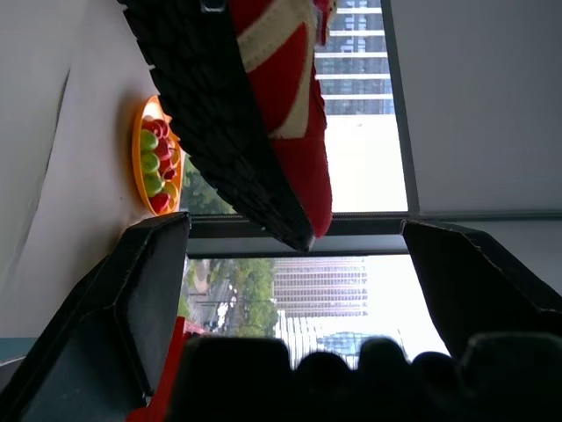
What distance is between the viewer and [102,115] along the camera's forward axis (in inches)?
13.88

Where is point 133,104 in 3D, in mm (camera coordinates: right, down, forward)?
(-175, -130, 422)

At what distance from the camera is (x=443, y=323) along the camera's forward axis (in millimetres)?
83

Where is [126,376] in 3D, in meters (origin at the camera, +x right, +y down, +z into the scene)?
(-0.028, 0.031, 0.065)

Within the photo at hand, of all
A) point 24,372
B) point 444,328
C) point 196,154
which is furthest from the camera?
point 196,154

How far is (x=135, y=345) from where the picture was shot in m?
0.061

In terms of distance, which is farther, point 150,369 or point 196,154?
point 196,154

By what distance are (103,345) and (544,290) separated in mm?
77

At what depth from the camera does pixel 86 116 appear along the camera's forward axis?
0.320 meters

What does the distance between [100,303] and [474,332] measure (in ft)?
0.235

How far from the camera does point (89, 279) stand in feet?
0.208

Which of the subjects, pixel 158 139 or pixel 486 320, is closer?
pixel 486 320

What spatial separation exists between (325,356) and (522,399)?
0.026 meters

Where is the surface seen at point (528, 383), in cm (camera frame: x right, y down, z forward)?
(3.4, 2.3, 4.6)

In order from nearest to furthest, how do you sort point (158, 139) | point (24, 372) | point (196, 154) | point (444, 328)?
point (24, 372) < point (444, 328) < point (196, 154) < point (158, 139)

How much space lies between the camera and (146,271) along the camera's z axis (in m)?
0.066

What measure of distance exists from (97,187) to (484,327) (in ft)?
1.166

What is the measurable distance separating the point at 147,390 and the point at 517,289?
0.235ft

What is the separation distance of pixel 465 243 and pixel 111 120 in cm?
38.3

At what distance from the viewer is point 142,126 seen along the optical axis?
16.96 inches

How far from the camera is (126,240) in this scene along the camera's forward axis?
72 mm

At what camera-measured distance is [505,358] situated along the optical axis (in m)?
0.050
